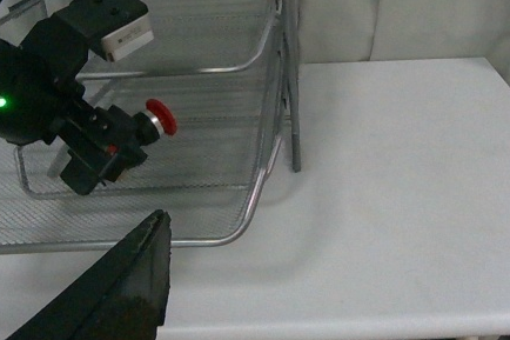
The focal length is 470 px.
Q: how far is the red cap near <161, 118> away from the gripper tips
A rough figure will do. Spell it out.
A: Thirty centimetres.
